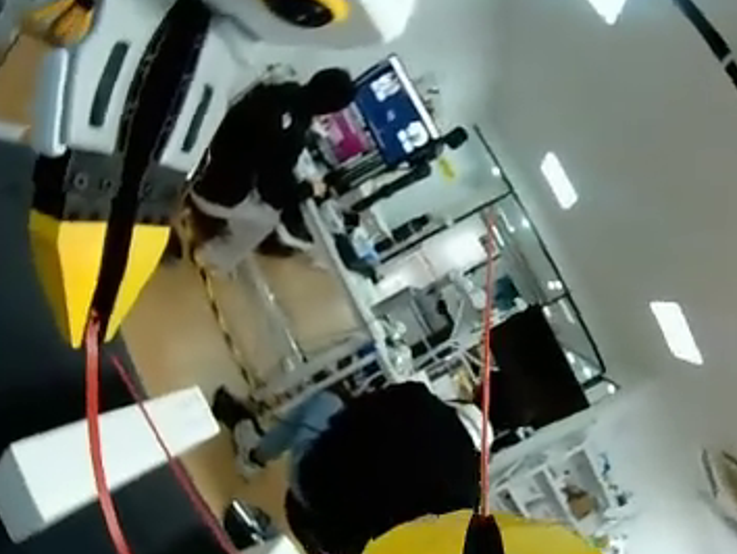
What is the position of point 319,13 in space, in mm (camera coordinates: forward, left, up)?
(112, 19, 76)

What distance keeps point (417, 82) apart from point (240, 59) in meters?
4.482

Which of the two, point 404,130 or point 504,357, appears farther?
point 404,130

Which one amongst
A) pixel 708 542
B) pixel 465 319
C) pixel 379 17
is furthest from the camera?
pixel 708 542

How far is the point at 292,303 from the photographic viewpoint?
3.325m

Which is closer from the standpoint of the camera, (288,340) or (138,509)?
(138,509)

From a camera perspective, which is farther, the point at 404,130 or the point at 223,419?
the point at 404,130

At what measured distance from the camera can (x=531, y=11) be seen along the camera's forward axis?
283.0cm

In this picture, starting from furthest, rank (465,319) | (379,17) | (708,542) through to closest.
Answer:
(708,542) → (465,319) → (379,17)

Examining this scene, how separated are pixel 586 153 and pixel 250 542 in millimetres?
3680

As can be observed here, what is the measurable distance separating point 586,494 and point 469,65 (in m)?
4.831

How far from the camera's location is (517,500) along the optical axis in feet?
13.006

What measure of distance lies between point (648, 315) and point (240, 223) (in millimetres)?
3637

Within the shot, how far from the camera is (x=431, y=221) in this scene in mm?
5826

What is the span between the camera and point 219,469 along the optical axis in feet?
5.268

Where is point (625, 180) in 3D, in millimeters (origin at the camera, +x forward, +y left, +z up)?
(2853, -1885, 788)

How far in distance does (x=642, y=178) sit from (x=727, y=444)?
252.1cm

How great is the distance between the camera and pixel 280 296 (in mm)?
3168

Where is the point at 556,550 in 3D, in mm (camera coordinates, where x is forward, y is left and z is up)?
(68, -34, -54)

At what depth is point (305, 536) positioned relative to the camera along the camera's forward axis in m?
1.302

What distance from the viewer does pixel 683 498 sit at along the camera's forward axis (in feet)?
12.082

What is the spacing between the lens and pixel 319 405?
1678 millimetres

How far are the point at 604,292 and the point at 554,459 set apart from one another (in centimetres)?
206.2
